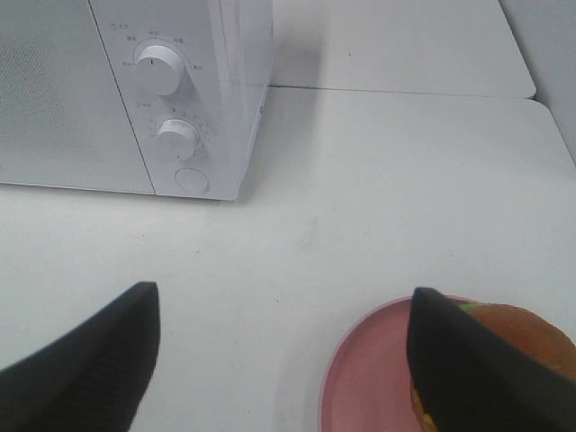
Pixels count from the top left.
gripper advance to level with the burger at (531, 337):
13.4 centimetres.
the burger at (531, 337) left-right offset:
Right by 15.7 centimetres.
